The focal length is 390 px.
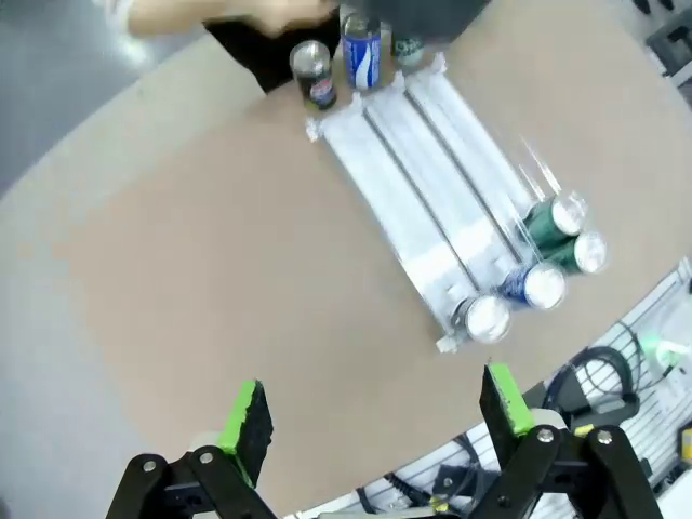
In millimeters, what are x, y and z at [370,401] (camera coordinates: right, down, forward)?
(35, 191, 524)

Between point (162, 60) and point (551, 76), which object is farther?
point (162, 60)

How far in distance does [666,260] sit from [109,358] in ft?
3.130

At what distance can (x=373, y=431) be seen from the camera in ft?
1.706

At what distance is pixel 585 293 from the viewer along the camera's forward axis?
20.47 inches

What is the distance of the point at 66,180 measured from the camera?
1.540 m

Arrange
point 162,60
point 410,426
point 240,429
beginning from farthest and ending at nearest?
1. point 162,60
2. point 410,426
3. point 240,429

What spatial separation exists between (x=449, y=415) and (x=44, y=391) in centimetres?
119.2

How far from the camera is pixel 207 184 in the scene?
22.10 inches

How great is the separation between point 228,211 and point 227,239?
4.2 cm

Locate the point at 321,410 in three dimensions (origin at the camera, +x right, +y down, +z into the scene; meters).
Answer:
(-0.034, 0.205, 0.526)

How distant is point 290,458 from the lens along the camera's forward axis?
522mm

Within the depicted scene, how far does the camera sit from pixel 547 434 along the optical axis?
0.087 metres

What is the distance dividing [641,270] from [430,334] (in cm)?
38.1

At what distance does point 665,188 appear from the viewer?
1.723 ft

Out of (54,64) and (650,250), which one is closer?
(650,250)

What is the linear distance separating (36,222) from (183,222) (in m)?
1.644

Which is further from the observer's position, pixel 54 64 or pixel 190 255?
pixel 54 64

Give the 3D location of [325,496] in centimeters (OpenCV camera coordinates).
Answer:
(-2.9, 34.6, 51.4)

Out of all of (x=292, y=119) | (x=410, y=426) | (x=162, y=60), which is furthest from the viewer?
(x=162, y=60)

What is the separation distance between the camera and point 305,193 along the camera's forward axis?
21.73 inches

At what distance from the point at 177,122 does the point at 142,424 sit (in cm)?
137.8

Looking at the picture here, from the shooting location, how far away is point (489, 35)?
562 millimetres
